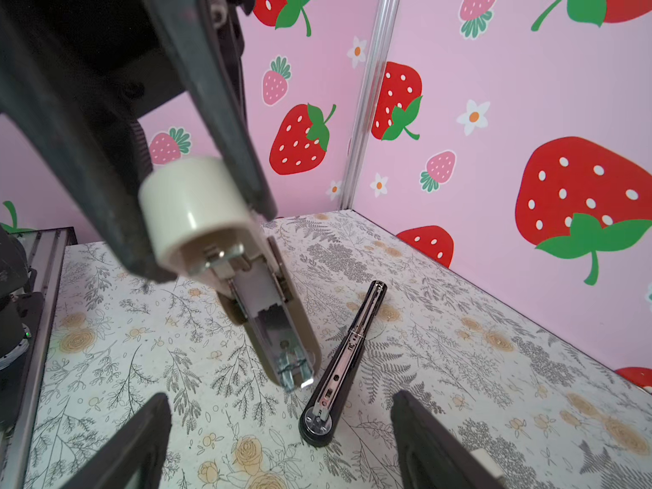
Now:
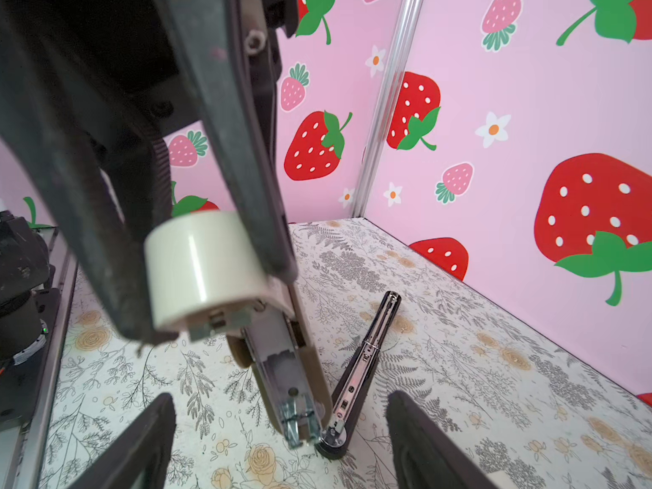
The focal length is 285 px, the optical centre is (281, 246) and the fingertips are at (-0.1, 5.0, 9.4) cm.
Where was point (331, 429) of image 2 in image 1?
[316, 417]
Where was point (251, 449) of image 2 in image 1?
[238, 441]
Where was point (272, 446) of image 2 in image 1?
[259, 438]
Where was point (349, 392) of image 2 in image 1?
[334, 381]
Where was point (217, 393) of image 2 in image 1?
[204, 388]
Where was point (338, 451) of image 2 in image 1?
[324, 439]
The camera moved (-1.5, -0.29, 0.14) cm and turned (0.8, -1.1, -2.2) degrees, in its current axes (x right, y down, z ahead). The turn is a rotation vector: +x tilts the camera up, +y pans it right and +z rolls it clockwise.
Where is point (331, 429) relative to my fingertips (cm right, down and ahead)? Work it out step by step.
Match in image 1: (316, 417)
Lens distortion: small, but non-square pixels can throw off triangulation
Depth by eye ~ 29.6 cm
Right of the camera ~ 5.2 cm
Down from the camera ~ 17.8 cm
From the fingertips = (right, down, depth) - fingertips = (5.2, 17.8, 29.6) - (-0.1, 5.0, 9.4) = (5.3, 12.8, 20.2) cm
Between the fingers? no
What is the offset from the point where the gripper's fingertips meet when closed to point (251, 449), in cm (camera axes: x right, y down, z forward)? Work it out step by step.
Match in image 1: (238, 441)
Lens distortion: small
Corrected for the turn = (238, 441) rotated by (-0.8, 1.1, 2.2) degrees = (236, 445)
Parallax in x = 236 - 251 = -15 px
Pixels from centre = 236 - 281 = -45 px
Depth = (focal length * move right - pixels from centre * move ahead) / parallax = (285 * (-1.5) - (-45) * 0.14) / (-15) = (-427.5 - (-6.3)) / (-15) = -421.2 / (-15) = 28.1 cm
Right of the camera ~ -2.9 cm
Down from the camera ~ 18.7 cm
From the fingertips = (right, down, depth) - fingertips = (-2.9, 18.7, 28.1) - (-0.1, 5.0, 9.4) = (-2.8, 13.7, 18.7) cm
Between the fingers? no
